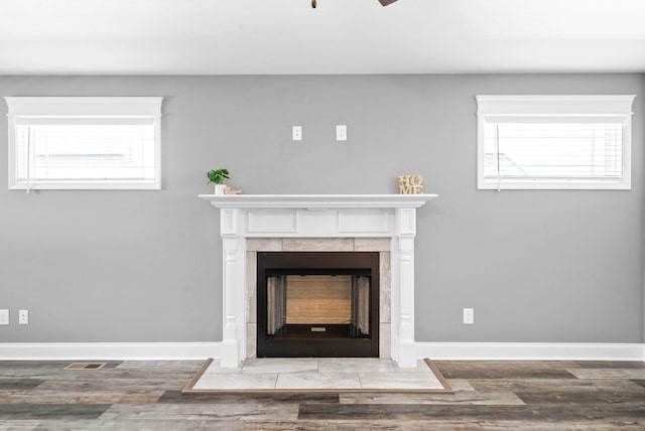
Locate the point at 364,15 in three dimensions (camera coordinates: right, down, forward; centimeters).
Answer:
(24, -116, 277)

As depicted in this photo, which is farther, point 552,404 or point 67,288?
point 67,288

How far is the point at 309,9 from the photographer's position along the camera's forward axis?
2674 millimetres

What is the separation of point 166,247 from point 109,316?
0.72m

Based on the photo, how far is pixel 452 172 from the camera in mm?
3797

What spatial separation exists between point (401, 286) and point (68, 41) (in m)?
2.84

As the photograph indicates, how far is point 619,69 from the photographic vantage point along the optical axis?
370cm

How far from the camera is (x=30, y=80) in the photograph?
3.79m

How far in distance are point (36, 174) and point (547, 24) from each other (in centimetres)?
384

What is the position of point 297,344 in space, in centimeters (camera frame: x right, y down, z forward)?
(-19, 101, 372)

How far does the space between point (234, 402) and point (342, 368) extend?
2.96 ft

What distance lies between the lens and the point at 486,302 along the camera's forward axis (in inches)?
149

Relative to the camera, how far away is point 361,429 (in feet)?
8.29

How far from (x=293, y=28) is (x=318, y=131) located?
1000 millimetres

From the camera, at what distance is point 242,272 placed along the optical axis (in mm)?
3646

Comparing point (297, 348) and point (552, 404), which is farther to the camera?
point (297, 348)

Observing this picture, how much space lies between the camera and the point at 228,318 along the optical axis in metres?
3.55

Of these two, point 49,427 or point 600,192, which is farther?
point 600,192

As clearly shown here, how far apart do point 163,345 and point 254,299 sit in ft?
2.67

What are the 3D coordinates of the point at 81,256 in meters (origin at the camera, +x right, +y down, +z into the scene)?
(-1.92, 0.32, 3.80)

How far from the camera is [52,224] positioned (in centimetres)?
380
